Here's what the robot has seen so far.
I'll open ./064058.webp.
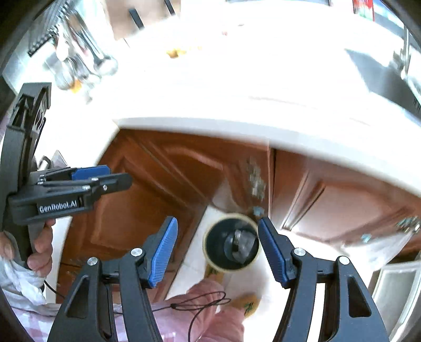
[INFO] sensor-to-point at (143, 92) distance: 26.9 cm
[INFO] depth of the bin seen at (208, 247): 67.3 cm
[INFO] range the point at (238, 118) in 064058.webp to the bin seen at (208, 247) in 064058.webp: 61.7 cm
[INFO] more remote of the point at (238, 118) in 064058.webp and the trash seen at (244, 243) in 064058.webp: the trash seen at (244, 243) in 064058.webp
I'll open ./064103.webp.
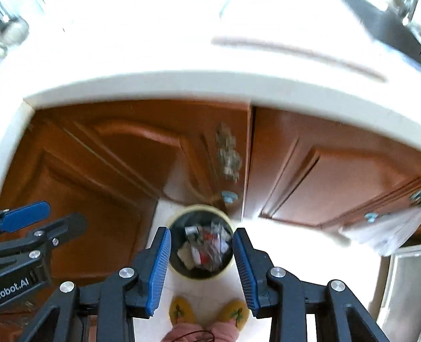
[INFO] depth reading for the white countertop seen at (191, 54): 15.3 cm
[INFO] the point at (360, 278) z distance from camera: 60.1 cm
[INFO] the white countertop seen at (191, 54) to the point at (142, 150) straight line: 23.6 cm
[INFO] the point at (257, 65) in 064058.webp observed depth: 20.0 cm
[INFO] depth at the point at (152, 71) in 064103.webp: 16.2 cm
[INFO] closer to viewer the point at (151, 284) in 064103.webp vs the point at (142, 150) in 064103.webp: the point at (151, 284) in 064103.webp
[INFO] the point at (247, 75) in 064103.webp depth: 14.6 cm
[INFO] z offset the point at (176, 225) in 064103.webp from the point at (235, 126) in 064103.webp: 46.6 cm
